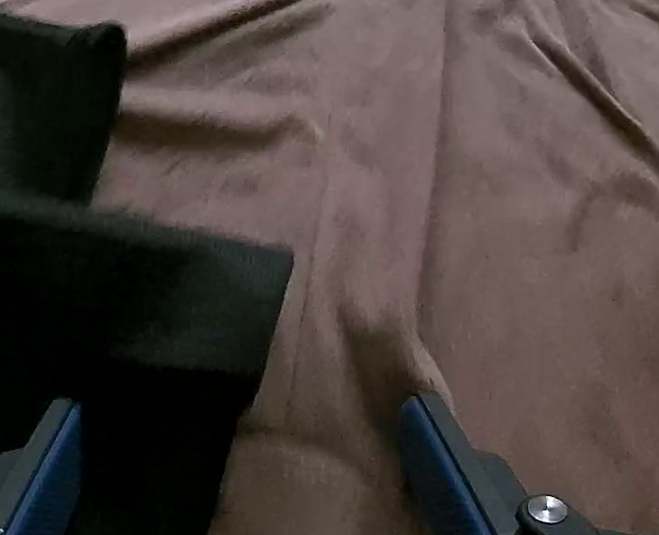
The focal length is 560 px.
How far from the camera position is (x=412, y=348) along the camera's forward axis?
0.472ft

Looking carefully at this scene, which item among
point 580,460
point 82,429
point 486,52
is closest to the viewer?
point 82,429

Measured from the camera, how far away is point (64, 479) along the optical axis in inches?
3.70

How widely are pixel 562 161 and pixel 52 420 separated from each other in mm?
183

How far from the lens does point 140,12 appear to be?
17.6 centimetres

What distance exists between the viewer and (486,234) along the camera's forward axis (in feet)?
0.568

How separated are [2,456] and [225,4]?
162mm

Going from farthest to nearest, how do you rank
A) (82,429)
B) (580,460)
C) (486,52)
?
(486,52), (580,460), (82,429)

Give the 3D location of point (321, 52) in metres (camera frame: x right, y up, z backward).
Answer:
(-0.001, 0.073, -0.187)

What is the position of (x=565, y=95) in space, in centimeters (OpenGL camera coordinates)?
(9.8, 6.9, -21.5)

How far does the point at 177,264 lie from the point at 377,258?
0.186ft

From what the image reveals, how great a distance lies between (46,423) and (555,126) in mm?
195

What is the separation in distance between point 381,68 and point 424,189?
49mm

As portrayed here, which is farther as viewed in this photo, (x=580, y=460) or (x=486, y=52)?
(x=486, y=52)

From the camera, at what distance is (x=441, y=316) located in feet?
0.513

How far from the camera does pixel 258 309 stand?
0.134 metres

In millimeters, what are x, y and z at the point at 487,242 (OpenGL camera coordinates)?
(49, 8, -172)

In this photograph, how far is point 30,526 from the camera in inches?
2.93

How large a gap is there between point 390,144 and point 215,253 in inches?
2.89

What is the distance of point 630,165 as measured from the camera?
208 millimetres

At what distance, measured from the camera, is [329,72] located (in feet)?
0.603

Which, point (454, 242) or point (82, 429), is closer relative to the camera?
point (82, 429)

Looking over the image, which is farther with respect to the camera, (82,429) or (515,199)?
(515,199)
